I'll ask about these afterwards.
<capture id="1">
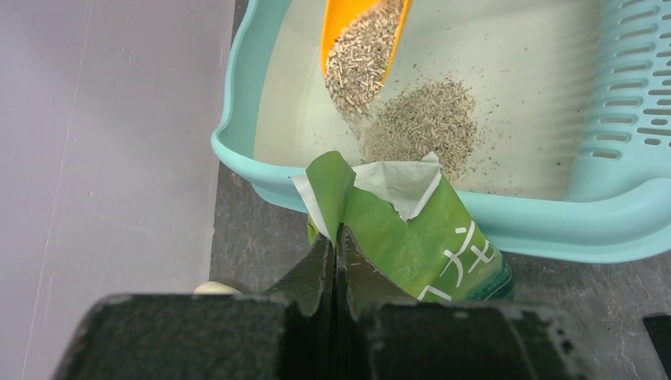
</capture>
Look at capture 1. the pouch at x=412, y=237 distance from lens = 0.190 m
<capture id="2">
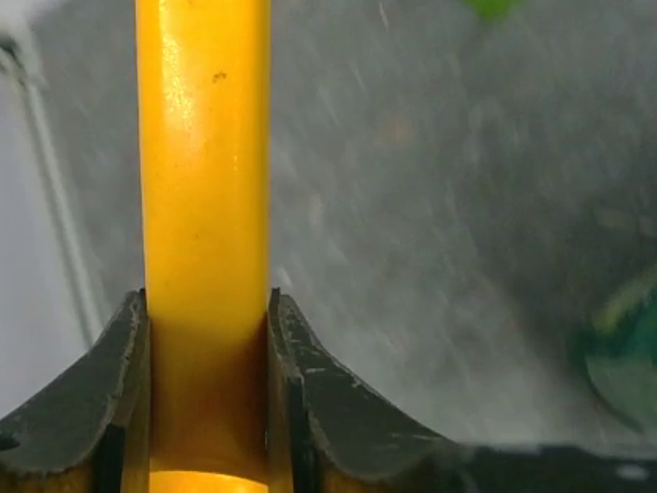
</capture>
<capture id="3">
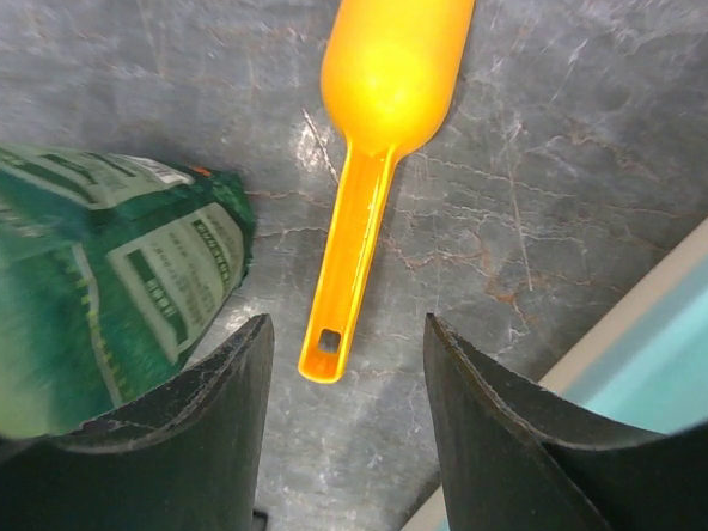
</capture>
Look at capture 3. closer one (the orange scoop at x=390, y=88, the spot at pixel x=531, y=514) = the spot at pixel x=531, y=514
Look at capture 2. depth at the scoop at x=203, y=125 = 0.117 m
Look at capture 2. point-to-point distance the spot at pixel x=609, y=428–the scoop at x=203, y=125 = 0.372 m
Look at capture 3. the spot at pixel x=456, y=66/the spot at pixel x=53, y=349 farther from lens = the spot at pixel x=456, y=66
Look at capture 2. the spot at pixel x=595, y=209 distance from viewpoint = 0.434 m
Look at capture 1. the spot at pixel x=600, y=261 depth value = 0.240 m
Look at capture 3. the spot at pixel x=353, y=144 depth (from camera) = 0.233 m
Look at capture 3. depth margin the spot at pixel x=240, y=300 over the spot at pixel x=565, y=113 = 0.042 m
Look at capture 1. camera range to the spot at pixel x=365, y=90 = 0.259 m
